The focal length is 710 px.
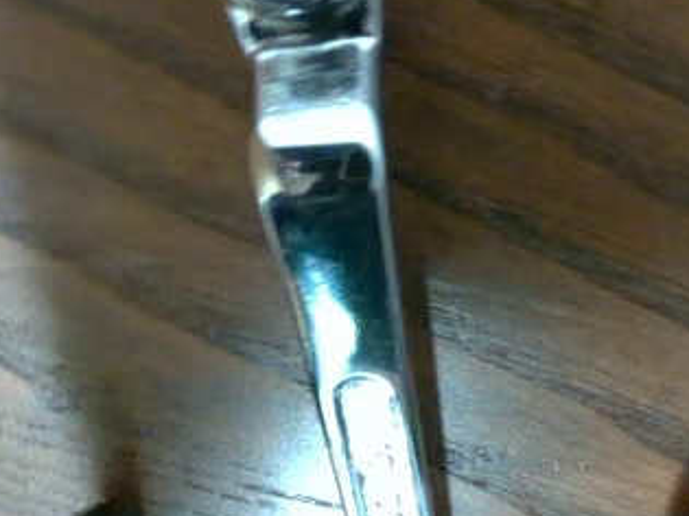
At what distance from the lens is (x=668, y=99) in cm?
6.9

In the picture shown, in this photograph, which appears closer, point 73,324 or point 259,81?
point 259,81

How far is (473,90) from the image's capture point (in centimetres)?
7.0

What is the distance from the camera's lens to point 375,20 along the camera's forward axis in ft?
0.203

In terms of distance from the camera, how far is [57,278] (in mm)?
83

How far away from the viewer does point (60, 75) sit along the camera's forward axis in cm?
7.3

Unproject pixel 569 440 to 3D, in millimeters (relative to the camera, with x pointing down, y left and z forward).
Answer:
(23, -29, 88)

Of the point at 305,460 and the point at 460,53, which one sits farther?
the point at 305,460

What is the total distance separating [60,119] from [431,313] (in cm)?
4.4

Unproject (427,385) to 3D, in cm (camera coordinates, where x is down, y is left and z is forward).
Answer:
(1.5, -1.0, 8.5)

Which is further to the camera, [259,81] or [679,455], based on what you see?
[679,455]

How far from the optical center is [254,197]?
0.252 ft

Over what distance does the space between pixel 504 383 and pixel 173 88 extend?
0.050 metres

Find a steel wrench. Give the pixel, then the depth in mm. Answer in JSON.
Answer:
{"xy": [327, 184], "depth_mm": 61}

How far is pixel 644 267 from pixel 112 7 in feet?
0.200

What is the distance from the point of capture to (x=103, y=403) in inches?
3.54

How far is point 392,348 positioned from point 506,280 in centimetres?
1.8

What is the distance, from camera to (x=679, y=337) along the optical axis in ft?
0.264
